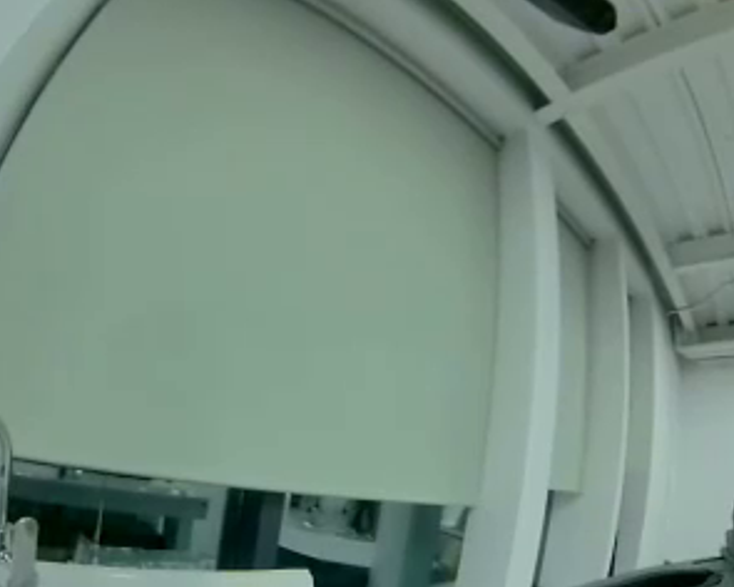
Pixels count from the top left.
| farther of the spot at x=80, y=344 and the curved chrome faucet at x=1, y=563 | spot at x=80, y=344 |
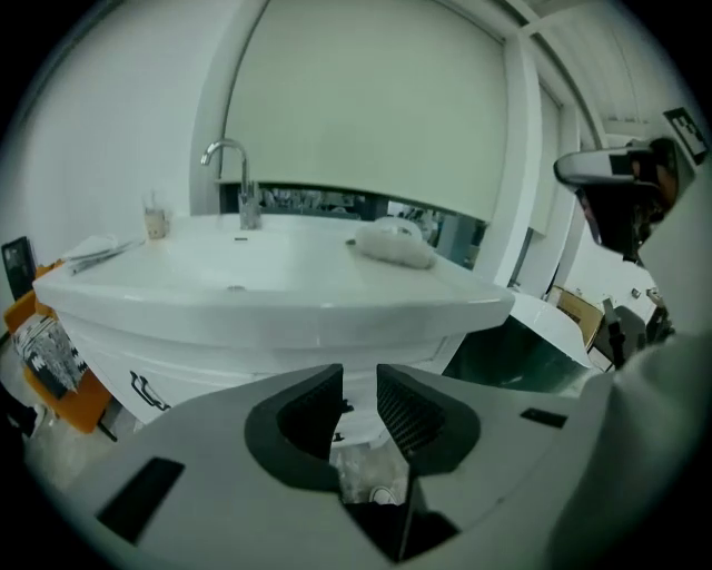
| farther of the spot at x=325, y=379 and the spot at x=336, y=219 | spot at x=336, y=219 |
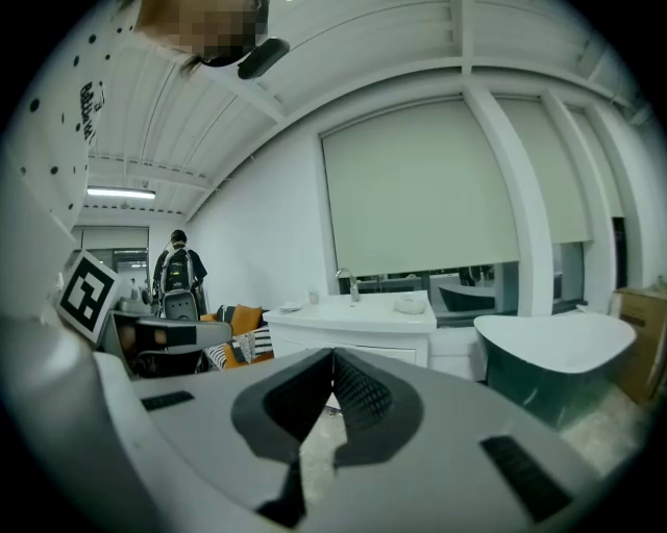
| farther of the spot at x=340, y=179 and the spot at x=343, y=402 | spot at x=340, y=179 |
